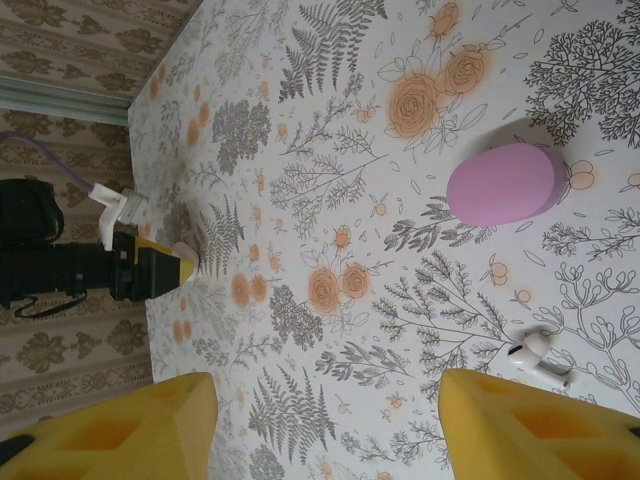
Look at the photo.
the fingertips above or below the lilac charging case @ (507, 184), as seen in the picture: below
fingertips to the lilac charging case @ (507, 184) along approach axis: 12.8 cm
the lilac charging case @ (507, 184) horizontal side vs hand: right
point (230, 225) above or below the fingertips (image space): above
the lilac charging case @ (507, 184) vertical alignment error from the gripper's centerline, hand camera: up: 1.1 cm
